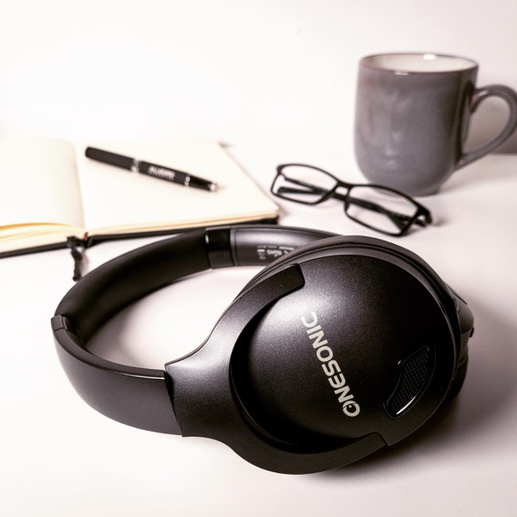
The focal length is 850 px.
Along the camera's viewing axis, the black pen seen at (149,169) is 60.1 centimetres out.
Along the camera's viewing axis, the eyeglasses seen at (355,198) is 59.3 centimetres out.
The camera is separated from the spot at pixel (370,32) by 67.3 centimetres.
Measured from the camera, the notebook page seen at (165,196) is 57.3 centimetres away.
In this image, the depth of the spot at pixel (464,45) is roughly 67.9 centimetres.
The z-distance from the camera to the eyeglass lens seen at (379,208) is 57.4 centimetres.
